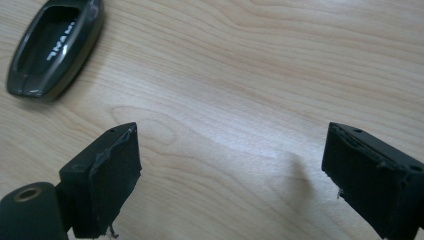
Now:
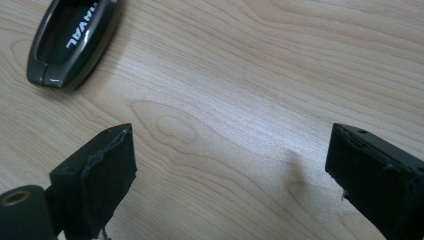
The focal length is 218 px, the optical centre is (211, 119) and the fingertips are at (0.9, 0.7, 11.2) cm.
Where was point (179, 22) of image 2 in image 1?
[157, 32]
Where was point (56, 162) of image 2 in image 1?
[35, 171]
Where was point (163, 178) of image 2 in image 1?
[142, 180]
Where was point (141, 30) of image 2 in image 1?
[121, 41]
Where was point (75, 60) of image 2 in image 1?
[54, 70]
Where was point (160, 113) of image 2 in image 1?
[139, 117]
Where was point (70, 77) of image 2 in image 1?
[49, 87]
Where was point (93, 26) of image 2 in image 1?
[73, 38]
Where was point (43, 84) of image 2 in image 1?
[22, 94]
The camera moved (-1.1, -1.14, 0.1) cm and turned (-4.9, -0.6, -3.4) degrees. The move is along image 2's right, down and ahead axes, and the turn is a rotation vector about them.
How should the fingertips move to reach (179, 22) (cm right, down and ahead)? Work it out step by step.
Same point in image 1: (157, 32)
Lens distortion: small
Corrected for the turn = (157, 32) rotated by (4.9, 0.6, 3.4) degrees = (163, 7)
Disparity in x = 163 − 179 = -16 px
Pixels from centre = 163 − 211 = -48 px
Depth = (focal length × move right − pixels from centre × move ahead) / disparity = (218 × (-1.1) − (-48) × 0.1) / (-16) = (-239.8 − (-4.8)) / (-16) = -235 / (-16) = 14.7 cm
Right of the camera = (x − centre x) × depth / focal length = (179 − 211) × 14.7 / 218 = -2.2 cm
Down from the camera = (y − centre y) × depth / focal length = (22 − 119) × 14.7 / 218 = -6.5 cm
From the fingertips = (right, down, depth) − fingertips = (-2.2, -6.5, 14.7) − (0.9, 0.7, 11.2) = (-3.1, -7.2, 3.5) cm
Between the fingers? no
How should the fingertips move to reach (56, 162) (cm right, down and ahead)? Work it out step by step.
Same point in image 1: (35, 171)
Lens distortion: small
Corrected for the turn = (35, 171) rotated by (4.9, 0.6, 3.4) degrees = (39, 141)
Disparity in y = 141 − 162 = -21 px
Pixels from centre = 141 − 119 = 22 px
Depth = (focal length × move down − pixels from centre × move ahead) / disparity = (218 × (-1.14) − 22 × 0.1) / (-21) = (-248.52 − 2.2) / (-21) = -250.72 / (-21) = 11.9 cm
Right of the camera = (x − centre x) × depth / focal length = (56 − 211) × 11.9 / 218 = -8.5 cm
Down from the camera = (y − centre y) × depth / focal length = (162 − 119) × 11.9 / 218 = 2.3 cm
From the fingertips = (right, down, depth) − fingertips = (-8.5, 2.3, 11.9) − (0.9, 0.7, 11.2) = (-9.4, 1.6, 0.7) cm
Between the fingers? no
